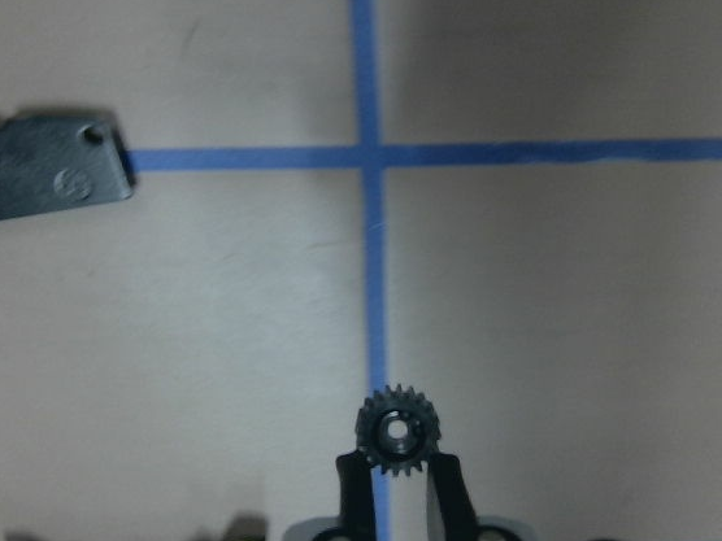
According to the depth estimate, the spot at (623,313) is 290mm from the camera.
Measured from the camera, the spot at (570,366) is 302mm away.
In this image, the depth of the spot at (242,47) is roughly 235mm.
